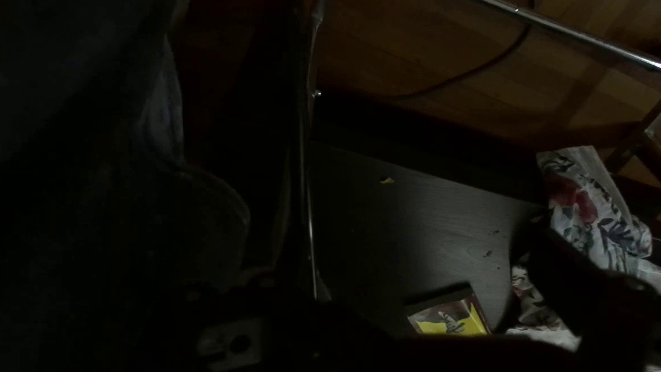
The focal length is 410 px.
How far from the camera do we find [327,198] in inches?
19.34

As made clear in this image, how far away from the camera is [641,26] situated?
0.789 metres

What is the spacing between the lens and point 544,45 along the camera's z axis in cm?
81.1

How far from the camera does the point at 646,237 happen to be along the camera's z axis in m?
0.525

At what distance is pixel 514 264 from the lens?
1.847 feet

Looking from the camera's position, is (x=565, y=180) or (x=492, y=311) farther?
(x=492, y=311)

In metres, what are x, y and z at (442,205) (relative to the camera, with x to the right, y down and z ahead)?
(0.136, 0.024, 0.502)

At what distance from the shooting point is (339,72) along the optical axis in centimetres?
84.6

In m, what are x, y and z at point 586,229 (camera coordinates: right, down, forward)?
(0.311, 0.053, 0.496)

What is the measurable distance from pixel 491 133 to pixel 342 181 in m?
0.586

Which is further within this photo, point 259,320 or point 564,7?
point 564,7

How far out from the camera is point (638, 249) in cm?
51.7

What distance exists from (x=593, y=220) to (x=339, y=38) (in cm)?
54.1

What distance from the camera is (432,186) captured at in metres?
0.484

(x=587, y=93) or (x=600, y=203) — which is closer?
(x=600, y=203)

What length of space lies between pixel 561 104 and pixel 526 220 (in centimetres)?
50.2

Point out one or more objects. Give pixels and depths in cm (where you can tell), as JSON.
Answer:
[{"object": "yellow book", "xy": [450, 322], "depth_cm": 62.1}, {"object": "chrome post", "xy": [302, 158]}]

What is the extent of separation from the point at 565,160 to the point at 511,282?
0.613ft
